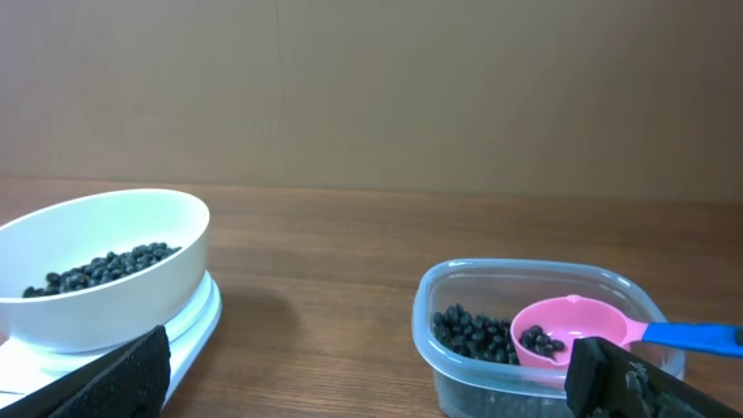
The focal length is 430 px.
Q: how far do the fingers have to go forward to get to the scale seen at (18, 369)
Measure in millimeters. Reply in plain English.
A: Only counting the approach direction, the scale seen at (18, 369) is forward of the fingertip plane by 151 mm.
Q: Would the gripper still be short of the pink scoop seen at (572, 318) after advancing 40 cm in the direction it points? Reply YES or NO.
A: NO.
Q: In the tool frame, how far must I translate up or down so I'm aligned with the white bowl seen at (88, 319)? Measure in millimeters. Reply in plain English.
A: The gripper's vertical error to the white bowl seen at (88, 319), expressed in its own frame, is 107 mm down.
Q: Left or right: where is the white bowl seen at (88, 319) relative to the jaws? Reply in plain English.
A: To bring the tool in line with the white bowl seen at (88, 319), nudge it left.
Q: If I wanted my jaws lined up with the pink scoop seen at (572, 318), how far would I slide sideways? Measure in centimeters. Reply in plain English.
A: The sideways correction needed to align the end effector with the pink scoop seen at (572, 318) is 14.4 cm right.
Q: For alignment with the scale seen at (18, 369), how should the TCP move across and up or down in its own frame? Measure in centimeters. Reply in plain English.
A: To center the scale seen at (18, 369) on the tool axis, the gripper moves 25.8 cm left and 16.5 cm down.
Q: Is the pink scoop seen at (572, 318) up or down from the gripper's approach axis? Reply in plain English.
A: For pointing at the pink scoop seen at (572, 318), the required vertical shift in the tool frame is down.
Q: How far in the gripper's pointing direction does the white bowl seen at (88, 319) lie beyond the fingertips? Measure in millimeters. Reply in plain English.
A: The axial distance from the jaws to the white bowl seen at (88, 319) is 136 mm.
